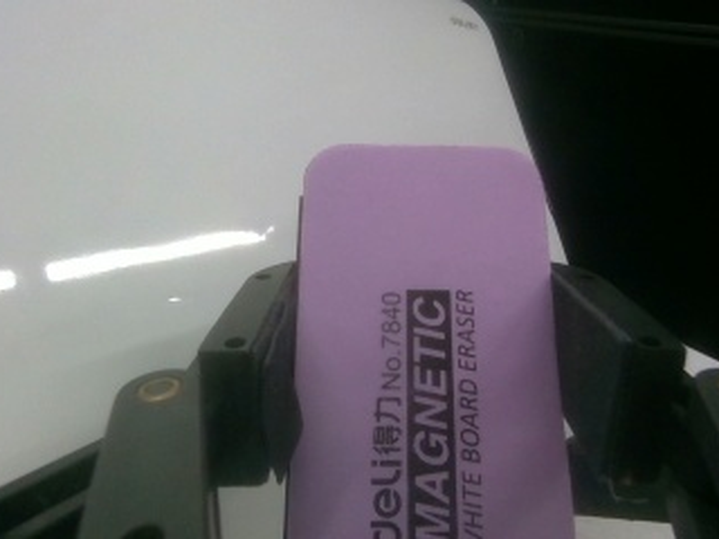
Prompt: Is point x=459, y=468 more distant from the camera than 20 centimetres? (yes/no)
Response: no

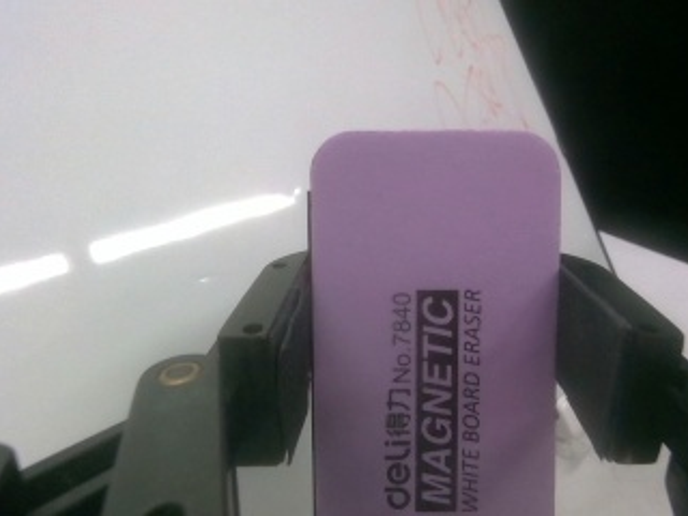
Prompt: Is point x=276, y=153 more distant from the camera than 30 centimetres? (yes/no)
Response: no

